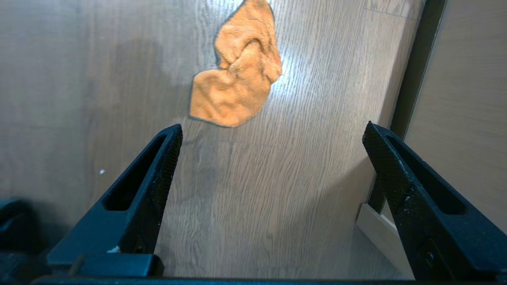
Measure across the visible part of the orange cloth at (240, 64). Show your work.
Real span ≈ 12.6 cm
Opposite edges: (215, 51), (274, 82)
Span in the image = √((274 - 215)² + (82 - 51)²) = 67 px
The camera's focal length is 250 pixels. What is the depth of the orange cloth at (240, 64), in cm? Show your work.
Distance from the camera = focal length × real span / span in the image = 250 × 12.6 / 67 = 47.0 cm
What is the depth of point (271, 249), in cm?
61.6
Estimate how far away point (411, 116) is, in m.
0.516
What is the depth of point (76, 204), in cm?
51.3
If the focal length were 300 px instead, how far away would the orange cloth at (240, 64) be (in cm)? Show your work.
Distance from the camera = focal length × real span / span in the image = 300 × 12.6 / 67 = 56.4 cm
